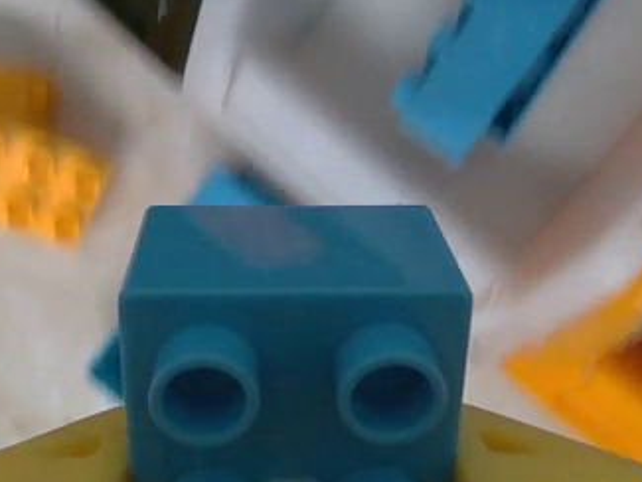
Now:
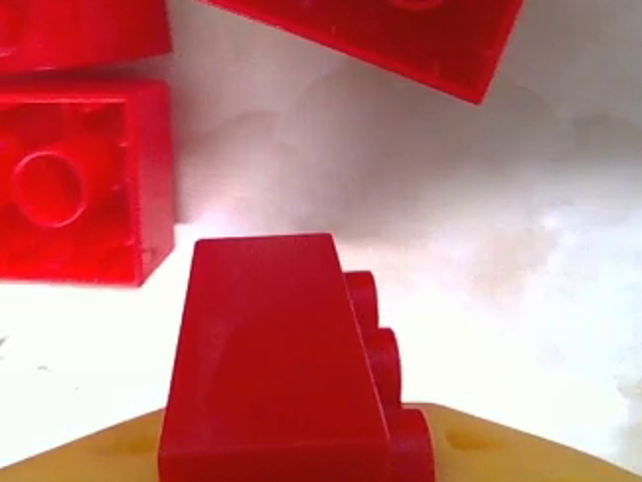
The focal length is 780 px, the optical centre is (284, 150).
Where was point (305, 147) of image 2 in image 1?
out of view
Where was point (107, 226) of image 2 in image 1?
out of view
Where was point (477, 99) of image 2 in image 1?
out of view
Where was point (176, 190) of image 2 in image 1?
out of view
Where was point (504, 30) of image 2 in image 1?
out of view
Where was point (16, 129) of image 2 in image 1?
out of view
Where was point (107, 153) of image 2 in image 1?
out of view
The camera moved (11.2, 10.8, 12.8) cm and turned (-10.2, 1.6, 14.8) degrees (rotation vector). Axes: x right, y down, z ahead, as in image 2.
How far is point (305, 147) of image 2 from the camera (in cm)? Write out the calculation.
Same point in image 1: out of view, so can't triangulate
Depth by eye ≈ 14.1 cm
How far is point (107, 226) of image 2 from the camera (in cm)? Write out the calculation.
Same point in image 1: out of view, so can't triangulate
Depth by eye ≈ 12.6 cm
